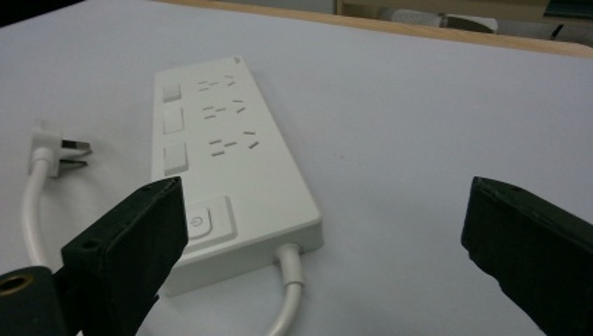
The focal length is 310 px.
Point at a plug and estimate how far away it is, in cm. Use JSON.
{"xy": [44, 151], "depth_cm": 19.9}
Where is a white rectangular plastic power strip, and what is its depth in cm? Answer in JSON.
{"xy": [218, 146], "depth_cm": 19.9}
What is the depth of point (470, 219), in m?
0.089
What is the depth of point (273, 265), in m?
0.162
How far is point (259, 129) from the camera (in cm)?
20.9
